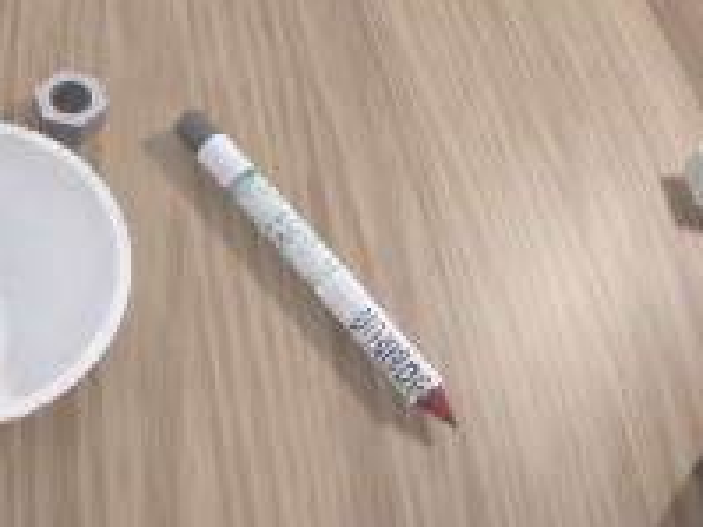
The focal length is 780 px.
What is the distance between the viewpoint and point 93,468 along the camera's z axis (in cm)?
17.5

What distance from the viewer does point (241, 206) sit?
22.1cm

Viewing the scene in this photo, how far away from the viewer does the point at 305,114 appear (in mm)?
252

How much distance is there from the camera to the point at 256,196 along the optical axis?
0.218 metres

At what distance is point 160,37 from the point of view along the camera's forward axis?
9.75 inches

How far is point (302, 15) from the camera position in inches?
10.86

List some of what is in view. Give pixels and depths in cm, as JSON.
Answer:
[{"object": "nut", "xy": [79, 97], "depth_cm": 22.0}, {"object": "pen", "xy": [316, 263], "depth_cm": 21.4}]

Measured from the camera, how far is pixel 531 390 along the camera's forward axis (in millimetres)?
234
